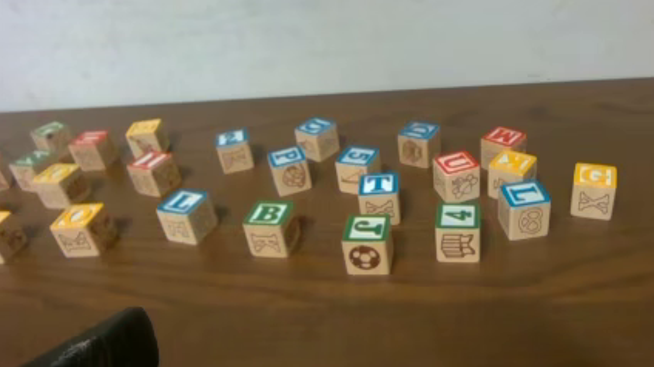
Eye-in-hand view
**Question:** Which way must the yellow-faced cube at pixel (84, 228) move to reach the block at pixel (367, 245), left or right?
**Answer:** right

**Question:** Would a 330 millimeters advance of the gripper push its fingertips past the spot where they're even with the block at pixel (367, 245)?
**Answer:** yes

